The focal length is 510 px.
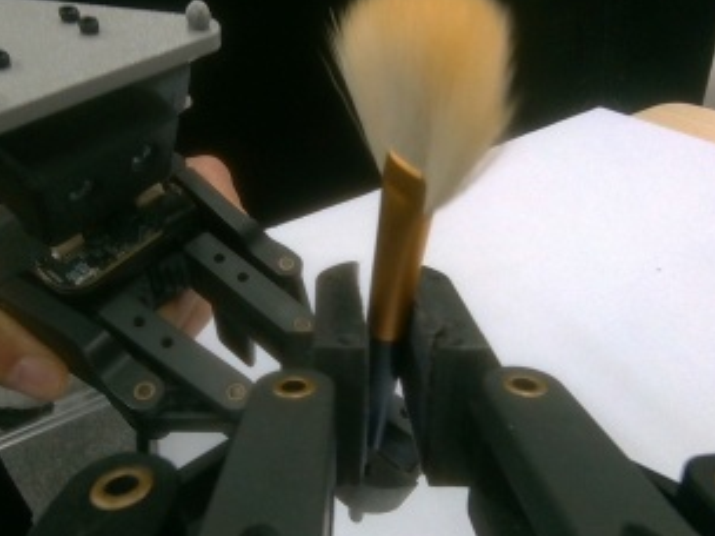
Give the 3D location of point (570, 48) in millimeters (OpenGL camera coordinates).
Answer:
(507, 525, -1245)

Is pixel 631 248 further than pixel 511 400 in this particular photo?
Yes

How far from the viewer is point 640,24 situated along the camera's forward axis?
1.178m

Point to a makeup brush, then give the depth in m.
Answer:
(398, 255), 0.089 m

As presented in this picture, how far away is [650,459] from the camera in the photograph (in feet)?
0.782

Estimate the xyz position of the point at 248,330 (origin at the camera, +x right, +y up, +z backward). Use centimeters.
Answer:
(-3.4, -1.9, -15.8)

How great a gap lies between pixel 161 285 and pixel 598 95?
138.9cm

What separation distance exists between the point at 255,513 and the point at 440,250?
1.186ft

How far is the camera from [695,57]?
1168mm

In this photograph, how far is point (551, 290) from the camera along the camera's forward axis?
0.340 m

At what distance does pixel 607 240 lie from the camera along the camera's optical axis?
0.370m

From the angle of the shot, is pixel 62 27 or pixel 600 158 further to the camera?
pixel 600 158

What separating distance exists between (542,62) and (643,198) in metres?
0.961

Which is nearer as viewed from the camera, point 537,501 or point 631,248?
point 537,501

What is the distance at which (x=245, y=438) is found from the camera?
0.195 ft

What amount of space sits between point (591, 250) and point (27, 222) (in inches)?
13.55

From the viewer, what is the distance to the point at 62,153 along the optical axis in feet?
0.385

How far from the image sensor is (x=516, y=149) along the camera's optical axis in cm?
51.0
